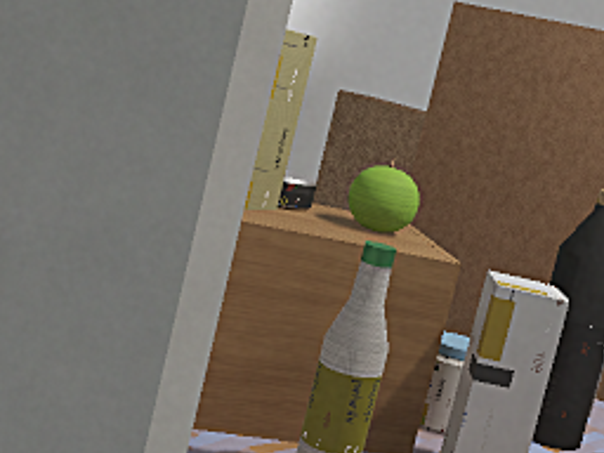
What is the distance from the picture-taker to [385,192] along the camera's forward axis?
1.125 m

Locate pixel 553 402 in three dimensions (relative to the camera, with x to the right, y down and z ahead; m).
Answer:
(0.299, 0.210, 1.236)

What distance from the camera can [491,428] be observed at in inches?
41.01

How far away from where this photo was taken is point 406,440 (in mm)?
1109

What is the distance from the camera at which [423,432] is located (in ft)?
3.939

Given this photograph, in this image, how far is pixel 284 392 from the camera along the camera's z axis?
1075mm

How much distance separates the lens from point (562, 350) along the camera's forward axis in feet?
4.028

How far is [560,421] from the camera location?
1.237m

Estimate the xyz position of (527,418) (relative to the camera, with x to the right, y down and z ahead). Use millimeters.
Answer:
(225, 192, 1039)

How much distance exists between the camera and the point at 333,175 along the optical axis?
2.808 m

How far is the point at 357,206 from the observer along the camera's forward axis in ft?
3.743

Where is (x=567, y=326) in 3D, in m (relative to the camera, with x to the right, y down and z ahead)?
(0.314, 0.119, 1.224)
